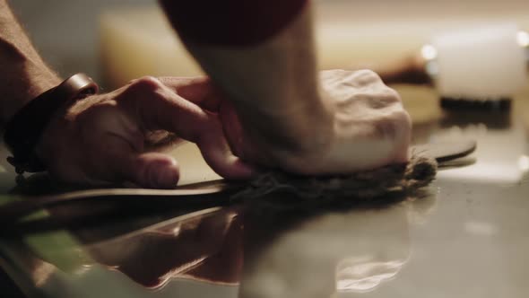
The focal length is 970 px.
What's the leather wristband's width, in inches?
0.7
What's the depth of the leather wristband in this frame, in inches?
20.9
